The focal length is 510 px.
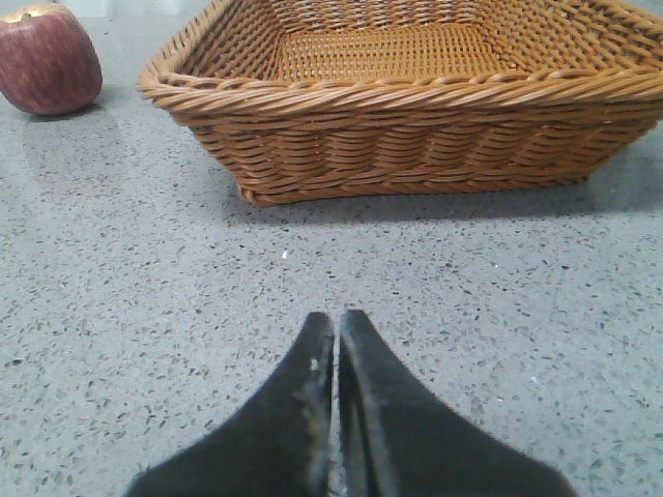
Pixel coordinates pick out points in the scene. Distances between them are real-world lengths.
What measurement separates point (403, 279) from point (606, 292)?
75mm

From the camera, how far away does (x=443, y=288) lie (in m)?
0.198

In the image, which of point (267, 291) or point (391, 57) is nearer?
point (267, 291)

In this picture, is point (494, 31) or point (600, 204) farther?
point (494, 31)

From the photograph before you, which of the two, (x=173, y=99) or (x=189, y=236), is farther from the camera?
(x=189, y=236)

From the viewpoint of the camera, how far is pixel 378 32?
1.494 feet

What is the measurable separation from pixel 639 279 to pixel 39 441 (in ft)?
0.699

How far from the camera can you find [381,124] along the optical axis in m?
0.202

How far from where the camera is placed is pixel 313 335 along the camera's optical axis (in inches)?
3.83

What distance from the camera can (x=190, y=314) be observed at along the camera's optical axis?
192 millimetres

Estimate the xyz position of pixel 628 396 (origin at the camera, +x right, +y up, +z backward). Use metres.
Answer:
(0.089, -0.051, -0.155)

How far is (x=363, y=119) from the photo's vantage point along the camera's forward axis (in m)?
0.199

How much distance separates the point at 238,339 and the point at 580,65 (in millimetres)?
241

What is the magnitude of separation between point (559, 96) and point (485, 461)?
16.1 cm

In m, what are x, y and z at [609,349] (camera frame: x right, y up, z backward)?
(0.092, -0.040, -0.170)

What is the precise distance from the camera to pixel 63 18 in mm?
334

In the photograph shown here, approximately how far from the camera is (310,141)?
0.705 feet
